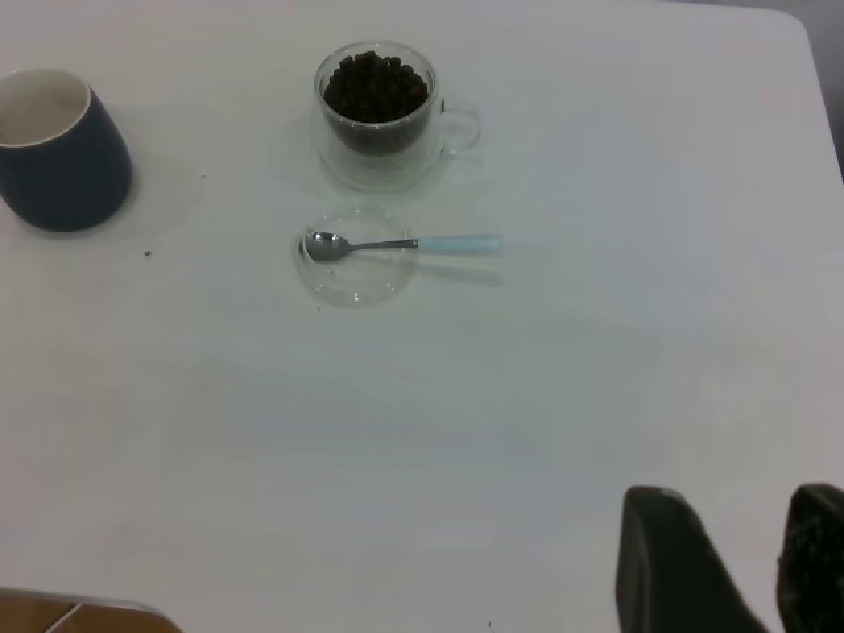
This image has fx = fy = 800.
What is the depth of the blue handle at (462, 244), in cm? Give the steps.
Physical size ≈ 6.1 cm
Edges: (418, 244), (503, 244)
Size in the image = 503 − 418 = 85 px
Distance from the camera = focal length × physical size ÷ size in the image = 800 × 6.1 ÷ 85 = 57.4 cm
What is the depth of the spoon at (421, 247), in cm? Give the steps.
Physical size ≈ 14.6 cm
Edges: (300, 247), (503, 247)
Size in the image = 503 − 300 = 203 px
Distance from the camera = focal length × physical size ÷ size in the image = 800 × 14.6 ÷ 203 = 57.5 cm
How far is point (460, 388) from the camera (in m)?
0.520
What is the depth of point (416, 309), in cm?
55.1
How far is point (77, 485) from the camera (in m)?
0.485
